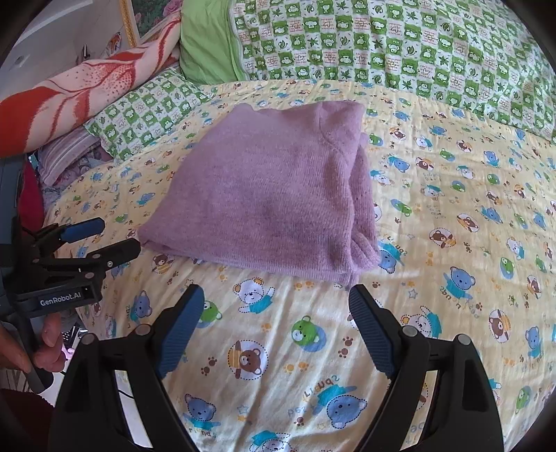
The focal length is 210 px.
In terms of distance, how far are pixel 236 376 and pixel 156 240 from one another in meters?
0.145

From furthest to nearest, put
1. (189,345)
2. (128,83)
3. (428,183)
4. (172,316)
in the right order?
(128,83), (428,183), (189,345), (172,316)

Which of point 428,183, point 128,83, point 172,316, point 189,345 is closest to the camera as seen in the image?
point 172,316

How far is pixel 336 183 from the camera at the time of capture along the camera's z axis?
0.169m

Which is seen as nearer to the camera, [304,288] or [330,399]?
[330,399]

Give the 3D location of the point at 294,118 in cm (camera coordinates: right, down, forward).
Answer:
(2.7, -16.5, 28.4)

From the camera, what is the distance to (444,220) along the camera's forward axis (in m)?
0.183

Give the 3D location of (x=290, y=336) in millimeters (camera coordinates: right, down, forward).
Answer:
(10, 77, 143)

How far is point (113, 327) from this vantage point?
0.525 feet

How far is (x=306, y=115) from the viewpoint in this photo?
270mm

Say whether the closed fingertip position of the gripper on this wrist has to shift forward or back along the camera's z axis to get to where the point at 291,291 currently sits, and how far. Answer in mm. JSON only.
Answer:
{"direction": "forward", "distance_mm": 39}

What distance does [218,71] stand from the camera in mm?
515

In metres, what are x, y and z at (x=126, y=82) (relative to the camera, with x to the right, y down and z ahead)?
(-0.412, -0.407, 0.369)

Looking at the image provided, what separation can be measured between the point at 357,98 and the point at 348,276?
1.223 ft

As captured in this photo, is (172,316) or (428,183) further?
(428,183)

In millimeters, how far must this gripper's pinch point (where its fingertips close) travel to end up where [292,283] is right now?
46

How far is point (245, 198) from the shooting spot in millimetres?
179

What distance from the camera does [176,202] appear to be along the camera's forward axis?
202 millimetres

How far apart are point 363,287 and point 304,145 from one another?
15.8cm

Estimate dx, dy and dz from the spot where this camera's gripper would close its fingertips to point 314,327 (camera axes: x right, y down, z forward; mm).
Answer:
(27, 35, 17)

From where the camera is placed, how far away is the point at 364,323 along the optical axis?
3.45 inches

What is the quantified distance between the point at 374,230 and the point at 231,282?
128mm

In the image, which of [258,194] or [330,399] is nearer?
[330,399]

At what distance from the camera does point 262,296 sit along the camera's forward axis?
0.168 m

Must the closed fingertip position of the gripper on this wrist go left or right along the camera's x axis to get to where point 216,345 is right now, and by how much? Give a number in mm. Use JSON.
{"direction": "left", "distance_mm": 47}

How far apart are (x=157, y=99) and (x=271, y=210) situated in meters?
0.555

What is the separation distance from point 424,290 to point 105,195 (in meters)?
0.537
